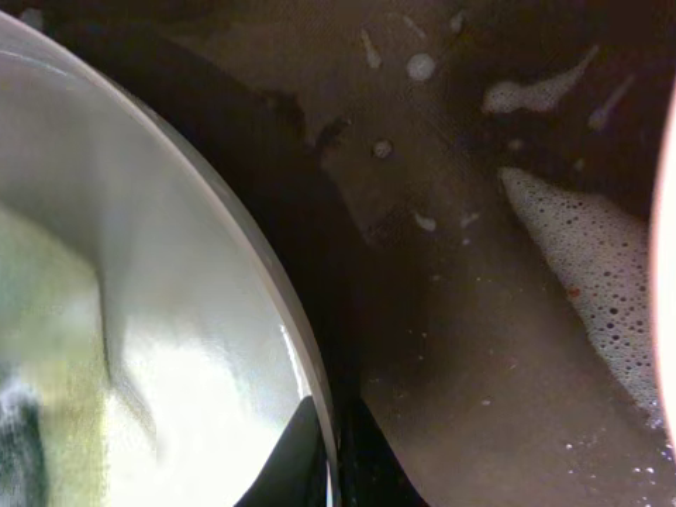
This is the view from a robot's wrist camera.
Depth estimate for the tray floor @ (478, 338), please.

3.4 inches

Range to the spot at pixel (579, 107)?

2.8 inches

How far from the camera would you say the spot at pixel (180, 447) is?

4.6 inches

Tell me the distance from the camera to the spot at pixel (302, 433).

3.0 inches

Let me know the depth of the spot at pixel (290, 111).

3.3 inches

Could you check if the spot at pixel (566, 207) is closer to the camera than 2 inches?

nope

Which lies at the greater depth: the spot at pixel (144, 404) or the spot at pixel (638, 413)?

the spot at pixel (144, 404)

